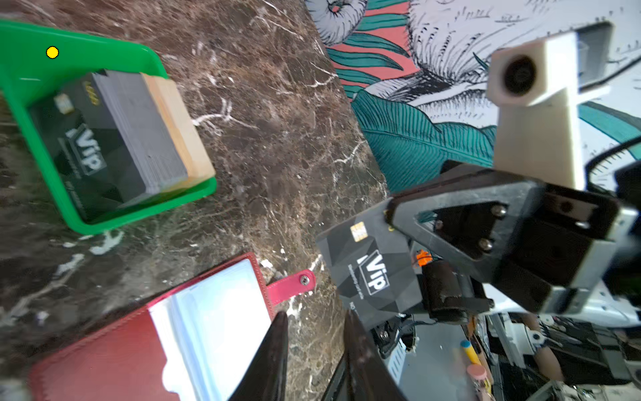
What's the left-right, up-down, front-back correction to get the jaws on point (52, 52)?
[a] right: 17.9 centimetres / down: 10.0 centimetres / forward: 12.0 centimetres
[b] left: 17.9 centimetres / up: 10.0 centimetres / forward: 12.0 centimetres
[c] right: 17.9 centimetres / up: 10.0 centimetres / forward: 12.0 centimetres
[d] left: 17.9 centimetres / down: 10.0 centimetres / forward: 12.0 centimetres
b
